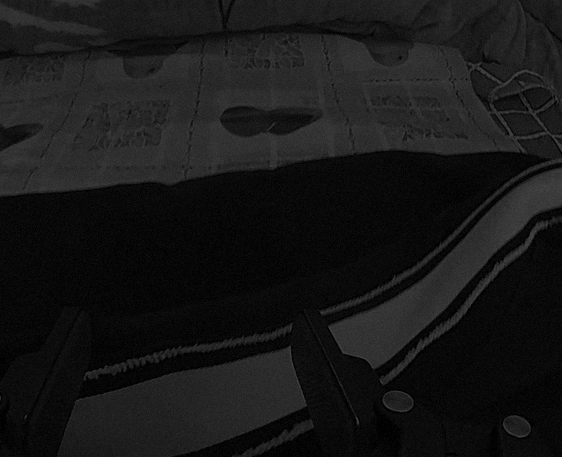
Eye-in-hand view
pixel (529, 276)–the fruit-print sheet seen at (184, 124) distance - 0.270 m
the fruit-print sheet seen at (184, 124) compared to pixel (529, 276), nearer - pixel (529, 276)
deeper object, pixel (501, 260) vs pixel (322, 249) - pixel (322, 249)
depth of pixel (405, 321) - 0.180 m
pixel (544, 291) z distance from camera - 0.186 m
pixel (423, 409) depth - 0.081 m
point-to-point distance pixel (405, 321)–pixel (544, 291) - 0.080 m
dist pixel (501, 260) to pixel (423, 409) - 0.131 m
